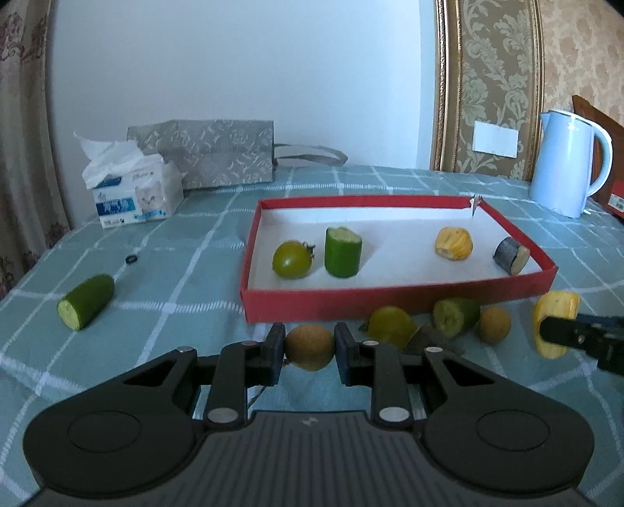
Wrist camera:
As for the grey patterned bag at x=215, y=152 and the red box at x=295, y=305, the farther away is the grey patterned bag.
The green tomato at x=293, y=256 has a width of 0.034m.
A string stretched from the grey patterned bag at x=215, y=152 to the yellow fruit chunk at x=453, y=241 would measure 0.423m.
